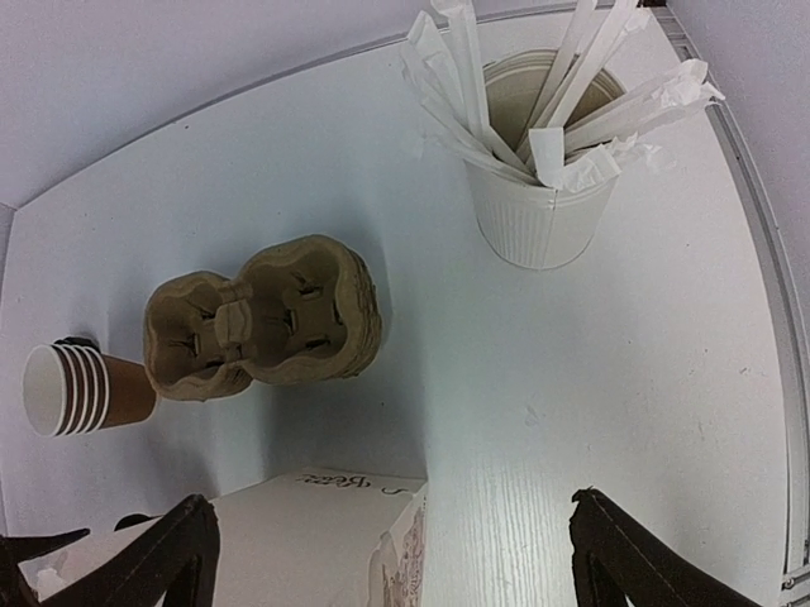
tool tip to the brown pulp cup carrier at pixel 296,319 along axis (centimeters): 24.9
sideways offset of the brown pulp cup carrier at pixel 296,319 from fingertips (centimeters): 7.8 to the left
